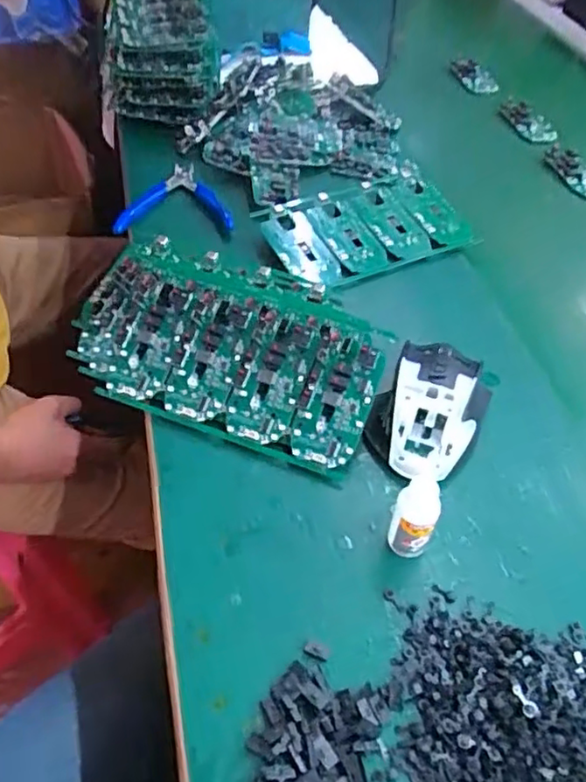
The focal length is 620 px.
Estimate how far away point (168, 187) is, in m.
0.60
